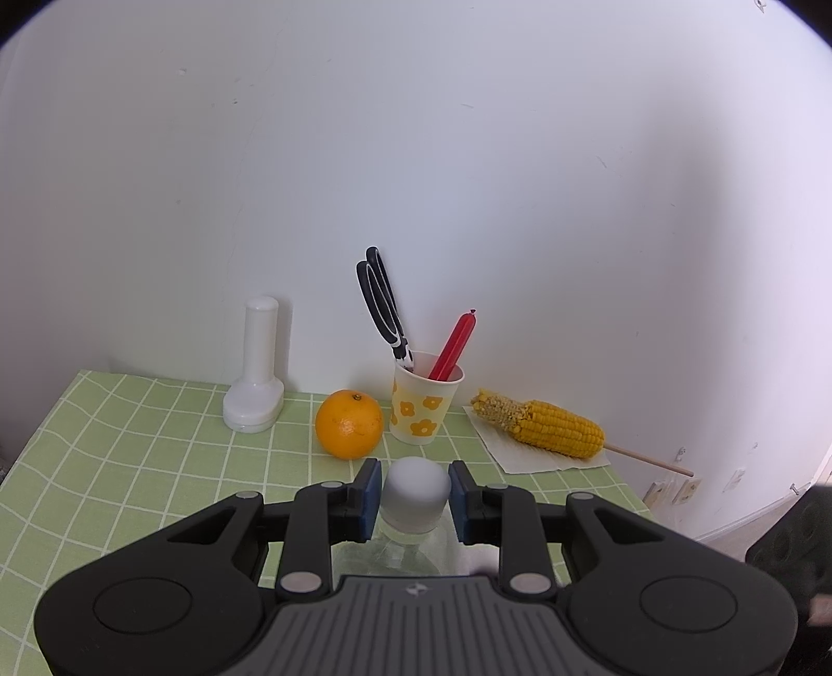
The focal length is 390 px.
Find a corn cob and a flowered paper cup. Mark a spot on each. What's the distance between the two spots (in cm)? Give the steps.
Corn cob: pixel (535, 423), depth ≈ 41.7 cm
Flowered paper cup: pixel (420, 400), depth ≈ 36.6 cm
Difference across the image ≈ 13.2 cm
Depth difference = 41.7 - 36.6 = 5.1 cm
Distance = sqrt(difference across the image^2 + depth difference^2) = sqrt(13.2^2 + 5.1^2) = 14.2 cm
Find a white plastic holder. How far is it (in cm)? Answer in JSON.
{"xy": [252, 404], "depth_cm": 34.8}
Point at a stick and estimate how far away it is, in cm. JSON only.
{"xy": [631, 454], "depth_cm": 61.7}
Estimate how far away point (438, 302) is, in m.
0.413
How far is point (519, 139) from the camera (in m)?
0.346
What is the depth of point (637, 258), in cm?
43.9
